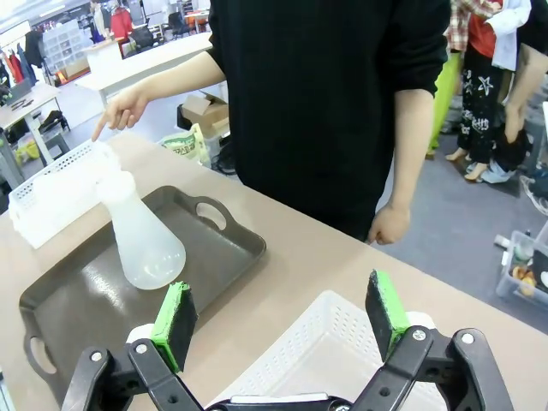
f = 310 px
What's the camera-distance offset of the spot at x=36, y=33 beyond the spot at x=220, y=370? By about 6.9 ft.
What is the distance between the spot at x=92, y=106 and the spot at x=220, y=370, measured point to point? About 15.2 ft apart.
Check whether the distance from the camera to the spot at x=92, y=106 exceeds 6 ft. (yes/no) Yes.
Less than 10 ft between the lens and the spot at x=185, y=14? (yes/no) No.
